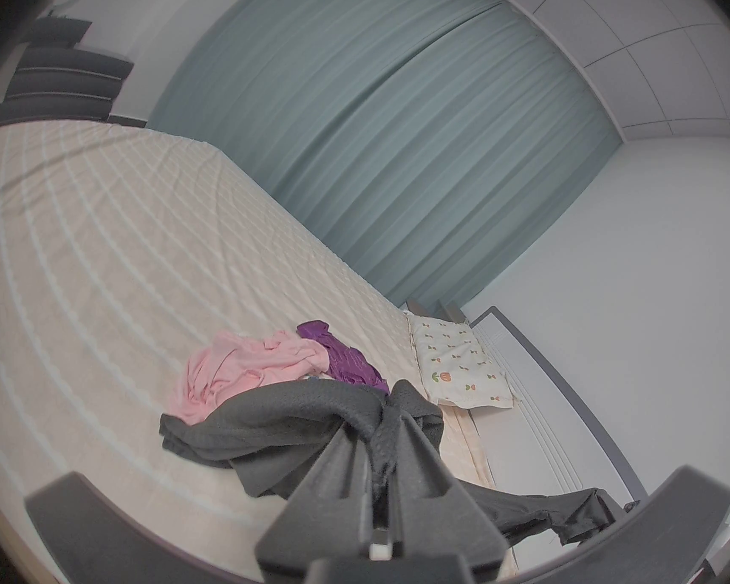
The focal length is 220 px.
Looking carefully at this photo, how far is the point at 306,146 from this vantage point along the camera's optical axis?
4.355 feet

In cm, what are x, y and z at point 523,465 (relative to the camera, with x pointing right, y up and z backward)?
(55.1, -61.2, -52.6)

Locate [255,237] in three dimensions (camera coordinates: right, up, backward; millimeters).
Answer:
(-395, 196, -740)

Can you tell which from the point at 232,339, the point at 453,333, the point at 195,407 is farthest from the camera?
the point at 453,333

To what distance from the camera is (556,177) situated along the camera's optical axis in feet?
3.97

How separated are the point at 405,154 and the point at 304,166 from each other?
2.263 ft

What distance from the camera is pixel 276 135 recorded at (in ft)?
4.32

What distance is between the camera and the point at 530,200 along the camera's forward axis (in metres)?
1.31

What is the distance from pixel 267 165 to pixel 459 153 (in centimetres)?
134.0

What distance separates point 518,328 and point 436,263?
751 mm

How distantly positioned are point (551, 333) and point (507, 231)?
894 millimetres

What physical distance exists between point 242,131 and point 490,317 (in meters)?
2.18

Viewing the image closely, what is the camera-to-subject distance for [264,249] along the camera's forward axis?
0.73 m

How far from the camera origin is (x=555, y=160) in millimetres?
1163

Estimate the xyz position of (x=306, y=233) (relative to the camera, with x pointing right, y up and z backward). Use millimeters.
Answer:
(-323, 324, -1181)

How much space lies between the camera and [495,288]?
4.752ft

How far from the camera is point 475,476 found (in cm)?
57.3

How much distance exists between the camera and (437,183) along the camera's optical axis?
1.35m

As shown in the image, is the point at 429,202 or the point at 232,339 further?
the point at 429,202

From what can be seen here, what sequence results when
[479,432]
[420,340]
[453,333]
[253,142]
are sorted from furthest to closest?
[253,142]
[453,333]
[420,340]
[479,432]

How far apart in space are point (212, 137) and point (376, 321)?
6.197 ft

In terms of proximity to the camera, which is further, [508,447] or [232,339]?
[508,447]

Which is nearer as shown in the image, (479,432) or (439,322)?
(479,432)
